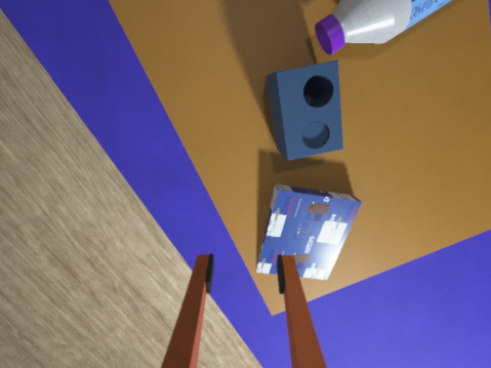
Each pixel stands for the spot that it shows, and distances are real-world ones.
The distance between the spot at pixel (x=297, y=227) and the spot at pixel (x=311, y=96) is 5.9 inches.
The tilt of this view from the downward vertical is 17°.
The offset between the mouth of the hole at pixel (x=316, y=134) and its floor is 0.2 inches.
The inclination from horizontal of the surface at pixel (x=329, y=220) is 11°.
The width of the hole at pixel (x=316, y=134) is 1.0 inches.
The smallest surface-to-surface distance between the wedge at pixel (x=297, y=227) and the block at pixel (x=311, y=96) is 1.6 inches.
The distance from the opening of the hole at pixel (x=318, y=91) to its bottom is 1.9 inches.
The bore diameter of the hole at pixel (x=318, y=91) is 1.1 inches.
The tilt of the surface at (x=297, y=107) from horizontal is 0°.
